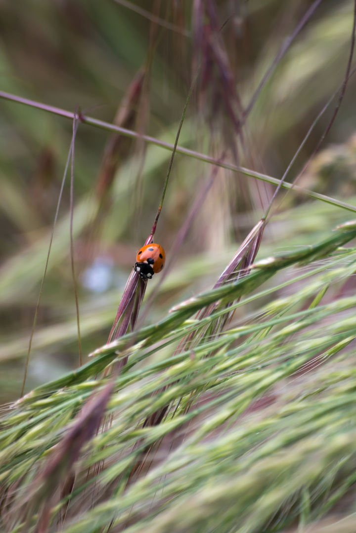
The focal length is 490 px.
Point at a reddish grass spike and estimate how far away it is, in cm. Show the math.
Pixel: (129, 304)
Edges: (108, 342), (153, 236)
Apparent size = √((153 − 108)² + (342 − 236)²) = 115 px
Physical size ≈ 2.0 cm
Distance from the camera = focal length × physical size / apparent size = 490 × 2.0 / 115 = 8.5 cm
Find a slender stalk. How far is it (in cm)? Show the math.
Pixel: (48, 258)
Edges: (20, 397), (73, 115)
Apparent size = √((73 − 20)² + (397 − 115)²) = 287 px
Physical size ≈ 4.8 cm
Distance from the camera = focal length × physical size / apparent size = 490 × 4.8 / 287 = 8.2 cm
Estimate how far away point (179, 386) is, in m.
0.074
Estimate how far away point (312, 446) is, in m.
0.062
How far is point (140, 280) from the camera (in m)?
0.089
